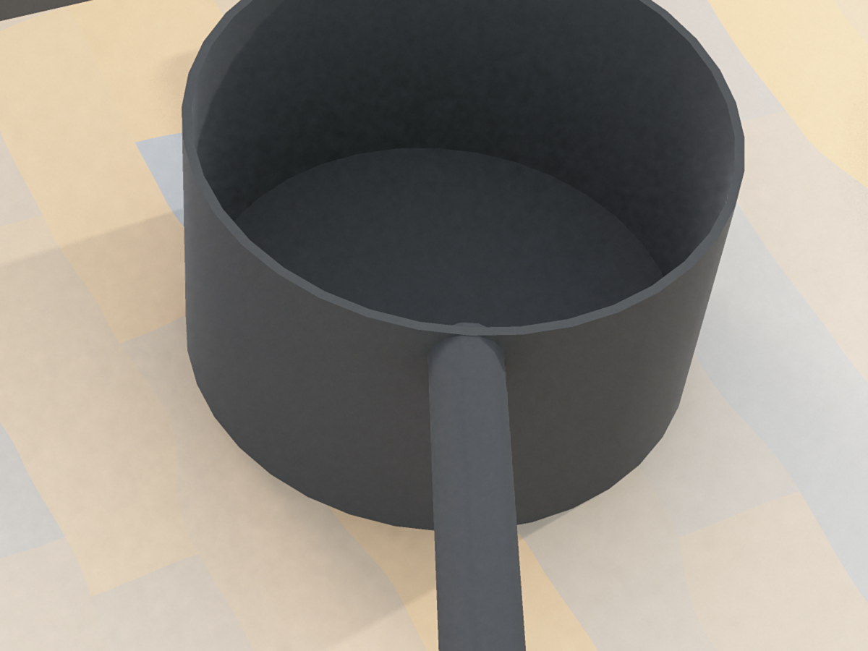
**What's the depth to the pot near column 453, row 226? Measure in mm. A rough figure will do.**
904 millimeters.

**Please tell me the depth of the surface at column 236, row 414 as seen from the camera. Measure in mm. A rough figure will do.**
828 millimeters.

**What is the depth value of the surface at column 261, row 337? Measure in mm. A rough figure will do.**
788 millimeters.

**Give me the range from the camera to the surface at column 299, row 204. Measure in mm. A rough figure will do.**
904 millimeters.

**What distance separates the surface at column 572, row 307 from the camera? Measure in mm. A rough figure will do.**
884 millimeters.

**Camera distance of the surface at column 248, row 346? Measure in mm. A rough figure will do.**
797 millimeters.

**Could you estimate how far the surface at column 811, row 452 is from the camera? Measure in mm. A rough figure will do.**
857 millimeters.

